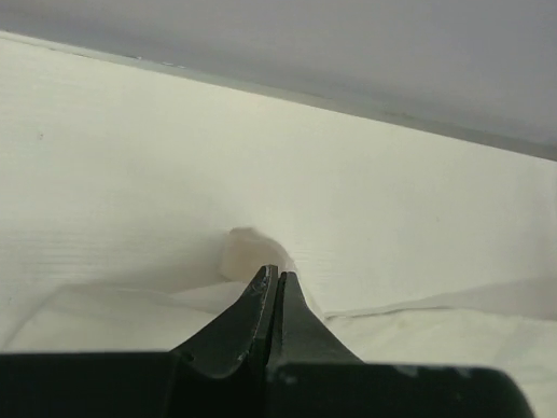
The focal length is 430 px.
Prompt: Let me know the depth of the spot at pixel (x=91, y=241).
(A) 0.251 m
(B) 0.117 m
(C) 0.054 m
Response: A

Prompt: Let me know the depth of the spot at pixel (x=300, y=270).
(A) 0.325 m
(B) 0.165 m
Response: A

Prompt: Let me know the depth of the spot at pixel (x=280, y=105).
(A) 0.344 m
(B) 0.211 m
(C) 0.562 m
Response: A

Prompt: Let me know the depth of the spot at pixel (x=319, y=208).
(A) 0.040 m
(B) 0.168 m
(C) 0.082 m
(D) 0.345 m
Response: D

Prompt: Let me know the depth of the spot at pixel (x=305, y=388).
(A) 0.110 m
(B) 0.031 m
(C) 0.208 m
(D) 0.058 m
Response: B

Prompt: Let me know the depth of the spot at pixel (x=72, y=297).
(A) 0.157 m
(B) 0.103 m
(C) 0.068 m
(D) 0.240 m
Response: D

